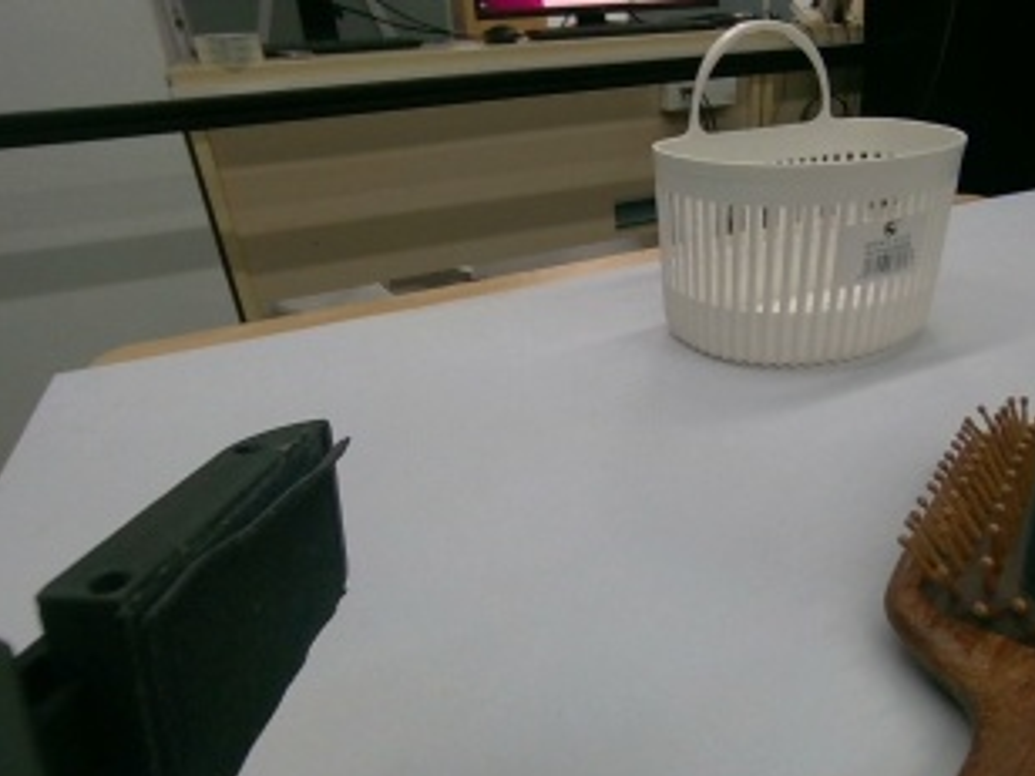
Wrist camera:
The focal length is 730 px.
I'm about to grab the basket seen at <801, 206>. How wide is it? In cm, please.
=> 14.3 cm
